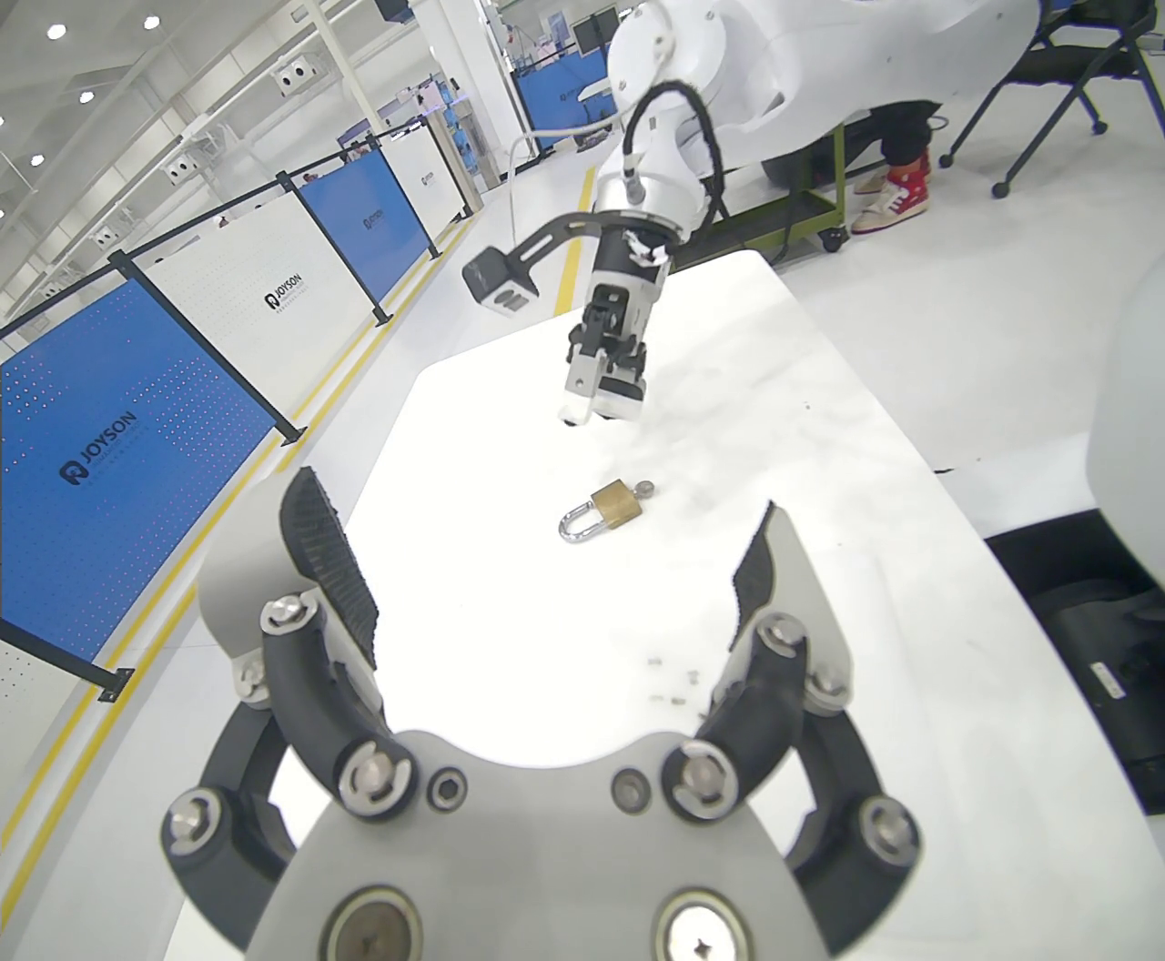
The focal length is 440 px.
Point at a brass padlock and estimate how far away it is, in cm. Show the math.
Location: (616, 501)
Edge pixels: (559, 534), (652, 484)
Apparent span = sqrt((652 - 559)^2 + (534 - 484)^2) = 106 px
True span: about 9.7 cm
Depth = focal length * true span / apparent span = 440 * 9.7 / 106 = 40.3 cm
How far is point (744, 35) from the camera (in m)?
0.238
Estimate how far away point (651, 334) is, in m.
0.576
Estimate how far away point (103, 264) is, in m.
1.750
